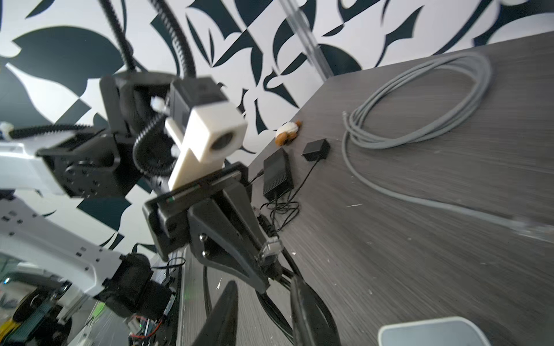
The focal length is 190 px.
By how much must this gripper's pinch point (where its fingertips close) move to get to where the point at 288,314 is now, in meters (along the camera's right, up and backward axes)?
(0.032, -0.120, -0.159)

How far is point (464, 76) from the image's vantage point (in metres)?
0.307

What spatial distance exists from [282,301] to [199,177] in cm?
20.7

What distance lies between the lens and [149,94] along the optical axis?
0.571 feet

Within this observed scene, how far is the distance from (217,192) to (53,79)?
0.668 metres

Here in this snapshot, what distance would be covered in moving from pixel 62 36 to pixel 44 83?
0.124 metres

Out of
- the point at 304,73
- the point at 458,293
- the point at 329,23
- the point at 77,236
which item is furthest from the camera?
the point at 304,73

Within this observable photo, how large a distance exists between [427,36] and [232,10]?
0.525m

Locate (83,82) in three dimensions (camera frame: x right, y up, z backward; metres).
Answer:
(-0.498, 0.240, -0.532)

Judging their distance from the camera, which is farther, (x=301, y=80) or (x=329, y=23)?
(x=301, y=80)

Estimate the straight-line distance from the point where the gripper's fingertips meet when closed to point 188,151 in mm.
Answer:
90

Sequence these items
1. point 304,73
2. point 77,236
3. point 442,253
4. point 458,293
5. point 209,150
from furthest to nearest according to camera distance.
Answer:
point 304,73 → point 77,236 → point 442,253 → point 458,293 → point 209,150

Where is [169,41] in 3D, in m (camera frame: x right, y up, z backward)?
(-0.282, 0.368, -0.571)

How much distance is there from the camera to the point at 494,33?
33.1 cm

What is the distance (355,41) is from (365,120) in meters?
0.301

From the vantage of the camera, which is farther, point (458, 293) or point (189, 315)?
point (189, 315)

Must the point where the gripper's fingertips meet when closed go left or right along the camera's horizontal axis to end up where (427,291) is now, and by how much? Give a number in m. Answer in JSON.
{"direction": "right", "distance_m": 0.152}

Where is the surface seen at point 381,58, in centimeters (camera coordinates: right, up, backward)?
(31.6, 29.8, -52.6)

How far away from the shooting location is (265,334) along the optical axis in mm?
256

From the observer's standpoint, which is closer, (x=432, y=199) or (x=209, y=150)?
(x=209, y=150)

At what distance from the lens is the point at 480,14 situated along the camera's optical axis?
331 millimetres

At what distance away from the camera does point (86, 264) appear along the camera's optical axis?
1.110 ft

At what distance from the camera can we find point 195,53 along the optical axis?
1.969 feet

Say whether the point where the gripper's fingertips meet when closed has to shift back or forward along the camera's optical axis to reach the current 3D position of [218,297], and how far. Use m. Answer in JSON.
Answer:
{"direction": "back", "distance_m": 0.017}

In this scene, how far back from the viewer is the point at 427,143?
0.274 m

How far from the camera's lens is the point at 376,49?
52.0cm

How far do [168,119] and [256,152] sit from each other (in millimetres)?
620
